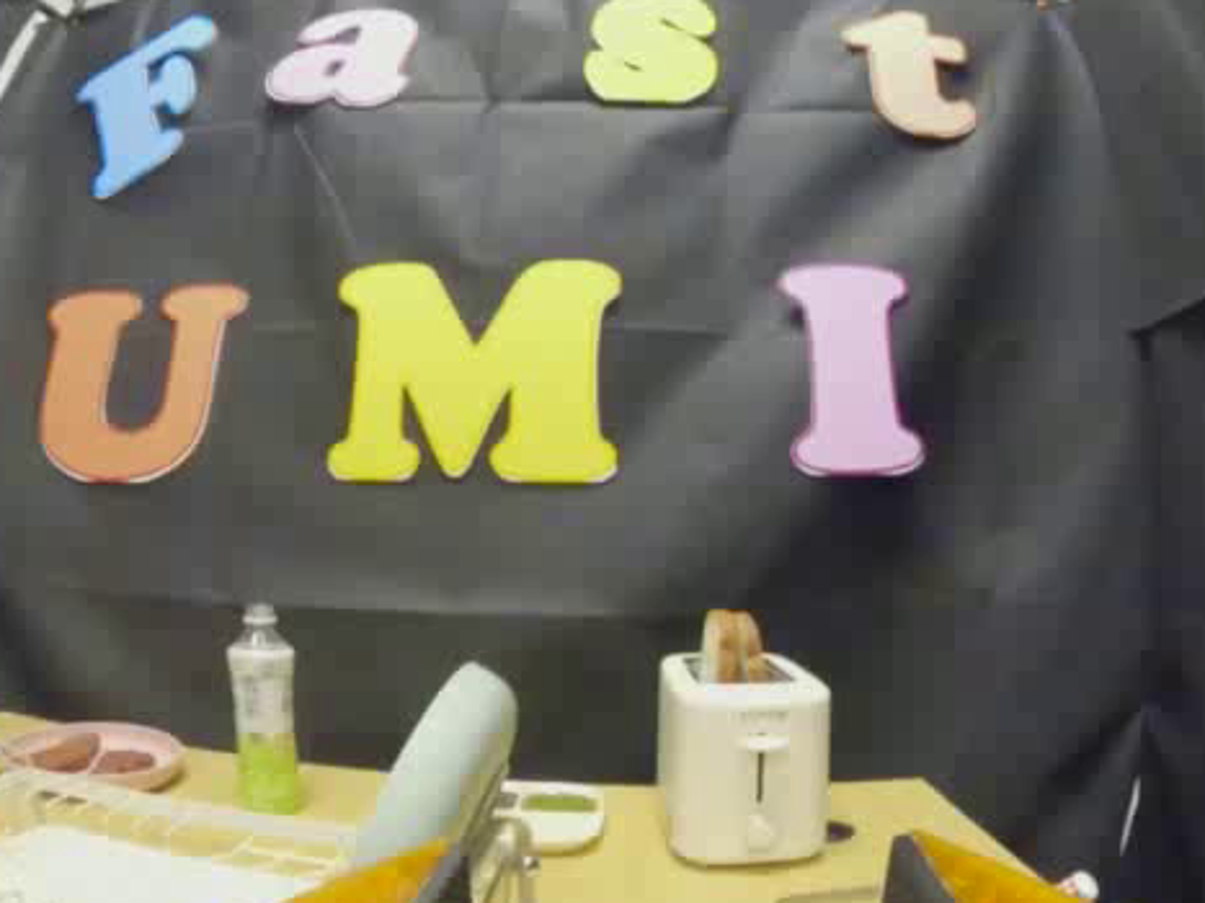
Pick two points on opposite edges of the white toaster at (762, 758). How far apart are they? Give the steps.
Real span ~ 12.9 cm
Opposite edges: (659, 758), (826, 758)
Span in the image = 826 - 659 = 167 px
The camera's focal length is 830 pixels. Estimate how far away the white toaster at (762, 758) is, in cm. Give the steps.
Distance from the camera = focal length * real span / span in the image = 830 * 12.9 / 167 = 64.1 cm
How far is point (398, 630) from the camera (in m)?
0.902
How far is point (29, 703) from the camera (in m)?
0.820
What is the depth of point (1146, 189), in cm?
86.0
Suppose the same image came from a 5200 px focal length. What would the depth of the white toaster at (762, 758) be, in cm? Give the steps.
Distance from the camera = focal length * real span / span in the image = 5200 * 12.9 / 167 = 401.7 cm
